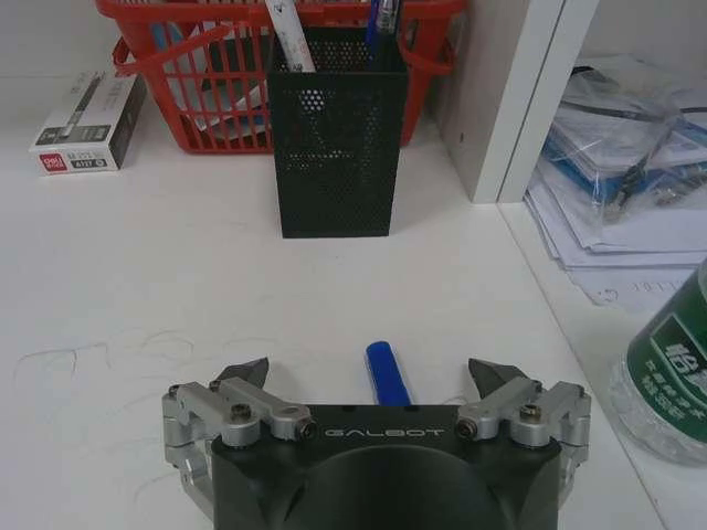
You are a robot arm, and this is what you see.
Question: Find the real distance, not the image one, between the surface at x=610, y=67 and the surface at x=161, y=151.
Answer: 47.0cm.

Question: whether the surface at x=312, y=218 is farther from the viewer than the surface at x=444, y=374
Reply YES or NO.
Answer: YES.

Question: What depth does the camera see the surface at x=161, y=151 at?
Answer: 35.7cm.

Question: What's the z-distance of the surface at x=610, y=67 from the camera?
Answer: 46.6cm.

Question: the depth at the surface at x=138, y=306?
Answer: 24.8cm.

Question: Distance, the surface at x=444, y=374 to the surface at x=138, y=306?
Answer: 17.5cm.

